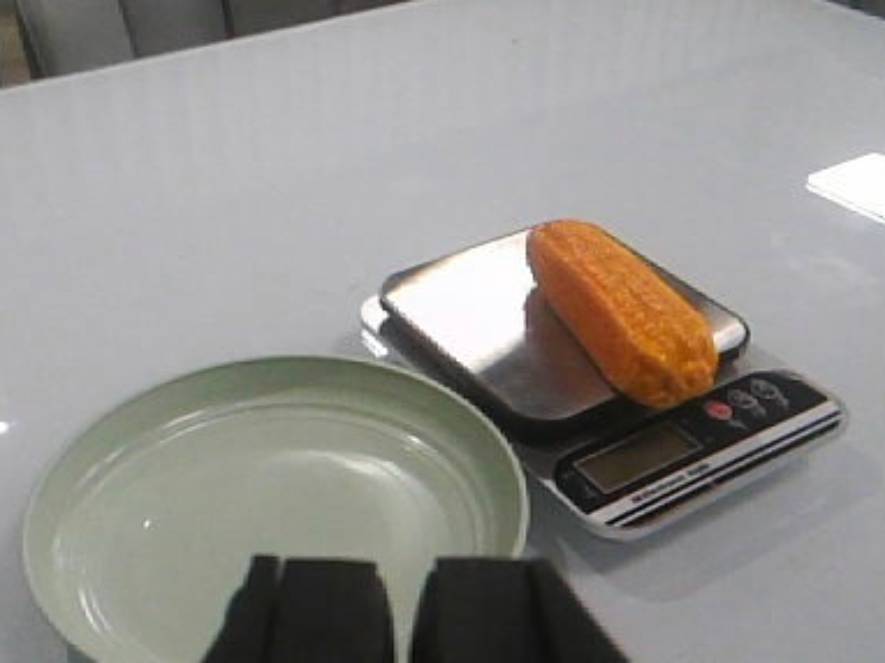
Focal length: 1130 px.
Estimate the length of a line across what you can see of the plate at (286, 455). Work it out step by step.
Real size: about 19.6 cm
Opposite edges: (23, 553), (522, 477)
Size in pixels = sqrt((522 - 23)^2 + (553 - 477)^2) = 505 px
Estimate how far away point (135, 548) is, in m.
0.458
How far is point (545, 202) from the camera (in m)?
0.723
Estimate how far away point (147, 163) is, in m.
0.774
